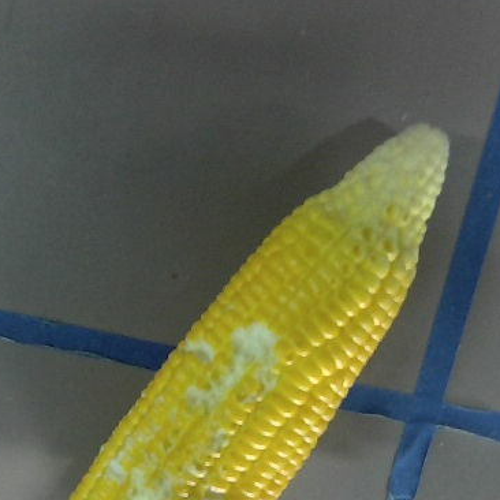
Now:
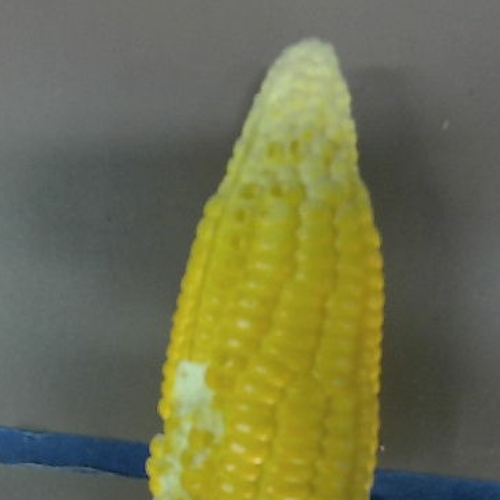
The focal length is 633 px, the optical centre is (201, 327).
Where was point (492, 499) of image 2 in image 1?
[396, 404]
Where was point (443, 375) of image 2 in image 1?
hidden
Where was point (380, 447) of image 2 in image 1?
hidden
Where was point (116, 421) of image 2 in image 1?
[118, 319]
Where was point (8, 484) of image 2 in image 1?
[25, 360]
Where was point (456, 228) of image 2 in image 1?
hidden
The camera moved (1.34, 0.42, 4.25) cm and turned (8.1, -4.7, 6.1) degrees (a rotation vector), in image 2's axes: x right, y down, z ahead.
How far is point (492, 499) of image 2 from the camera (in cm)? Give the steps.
In image 1: (396, 404)
Lens distortion: small
With the camera's turn undone = (396, 404) rotated by (-8.1, 4.7, -6.1) degrees = (473, 475)
Parallax in y = 475 - 499 = -24 px
Pixels from centre = 475 - 327 = 148 px
Depth = (focal length * move down - pixels from centre * move ahead) / parallax = (633 * 0.42 - 148 * 4.25) / (-24) = (265.86 - 629) / (-24) = -363.14 / (-24) = 15.1 cm
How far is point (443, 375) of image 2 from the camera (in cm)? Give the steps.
In image 1: hidden, so can't triangulate
Depth by eye ~ 15.6 cm
